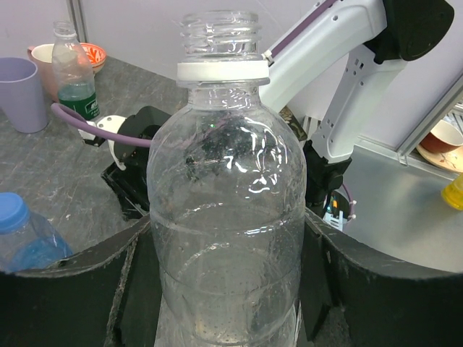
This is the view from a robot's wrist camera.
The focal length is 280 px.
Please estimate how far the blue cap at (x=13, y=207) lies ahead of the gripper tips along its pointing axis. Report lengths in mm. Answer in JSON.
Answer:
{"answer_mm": 51}
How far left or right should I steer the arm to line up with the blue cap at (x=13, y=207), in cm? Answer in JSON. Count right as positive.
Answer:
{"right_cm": -19.0}
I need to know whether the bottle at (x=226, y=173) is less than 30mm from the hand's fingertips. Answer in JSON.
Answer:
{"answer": false}
